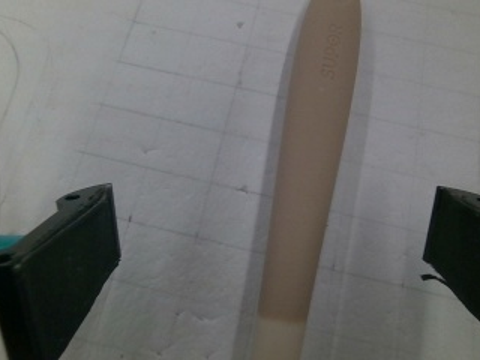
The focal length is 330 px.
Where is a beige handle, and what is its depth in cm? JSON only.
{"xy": [326, 60], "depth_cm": 11.2}
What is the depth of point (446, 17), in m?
0.14
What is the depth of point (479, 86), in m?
0.13
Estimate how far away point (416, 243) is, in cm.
11.1
